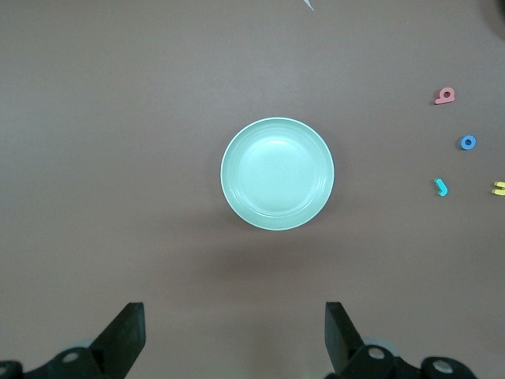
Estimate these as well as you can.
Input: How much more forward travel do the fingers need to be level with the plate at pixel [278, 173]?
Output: 394 mm
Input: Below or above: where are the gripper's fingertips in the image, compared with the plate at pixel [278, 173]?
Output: below
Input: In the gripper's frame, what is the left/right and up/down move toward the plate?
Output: 51 mm to the right, 63 mm up
